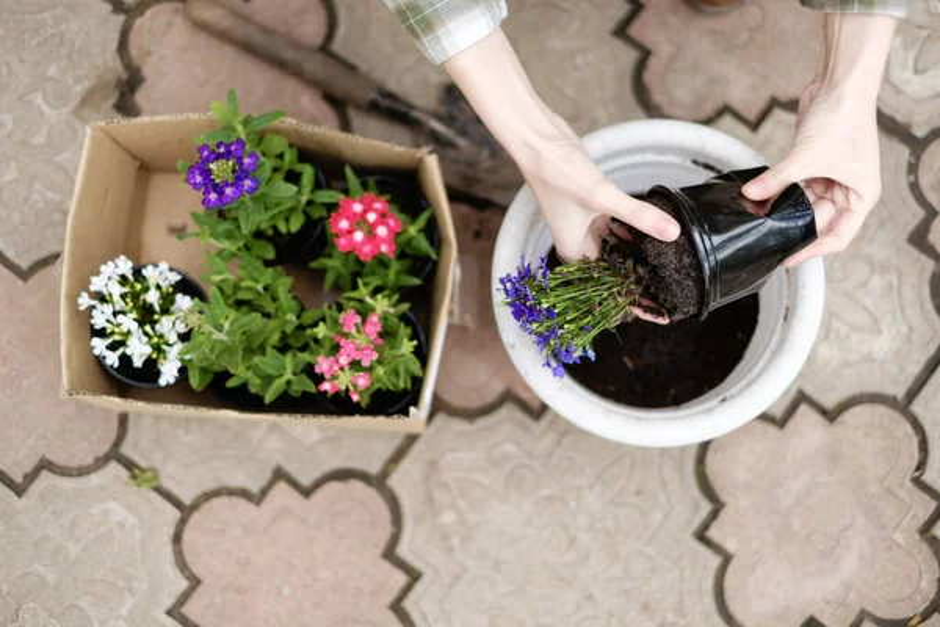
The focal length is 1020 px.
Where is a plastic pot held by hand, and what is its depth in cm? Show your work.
Pixel: (740, 232)
Endpoints: (649, 195), (815, 235)
Span in pixels = √((815 − 649)² + (235 − 195)²) = 171 px
Actual span ≈ 12.7 cm
Distance from the camera = focal length × actual span / span in pixels = 1020 × 12.7 / 171 = 75.8 cm
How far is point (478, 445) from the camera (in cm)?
108.1
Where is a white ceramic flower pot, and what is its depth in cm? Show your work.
Pixel: (777, 297)
Endpoints: (608, 127), (721, 434)
Span in pixels = √((721 − 608)² + (434 − 127)²) = 327 px
Actual span ≈ 27.7 cm
Distance from the camera = focal length × actual span / span in pixels = 1020 × 27.7 / 327 = 86.4 cm
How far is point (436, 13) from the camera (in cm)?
74.1
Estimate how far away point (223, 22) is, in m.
1.094
